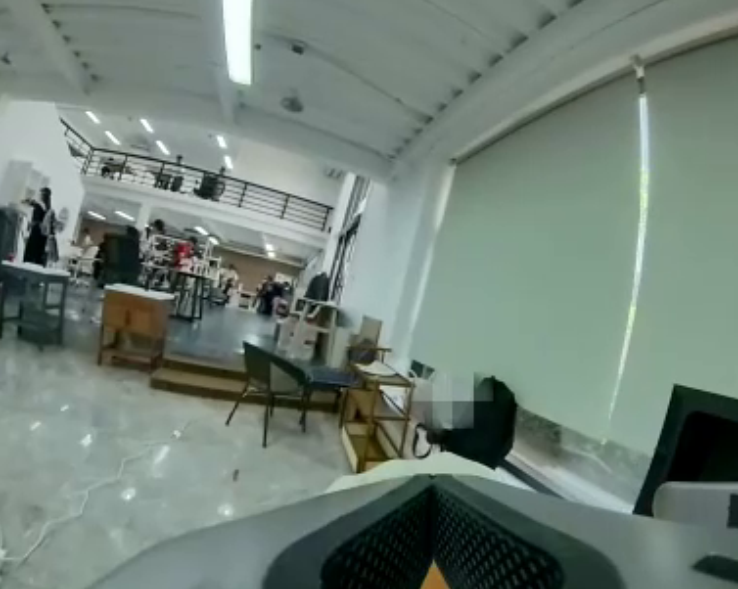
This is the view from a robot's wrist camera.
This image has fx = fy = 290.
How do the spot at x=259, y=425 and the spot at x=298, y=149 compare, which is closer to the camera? The spot at x=259, y=425
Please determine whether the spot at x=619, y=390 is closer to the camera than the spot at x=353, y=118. Yes
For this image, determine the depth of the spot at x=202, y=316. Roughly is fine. 4.7 metres
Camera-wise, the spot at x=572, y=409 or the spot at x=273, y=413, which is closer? The spot at x=572, y=409
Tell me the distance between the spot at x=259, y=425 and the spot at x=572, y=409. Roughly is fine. 2.1 metres
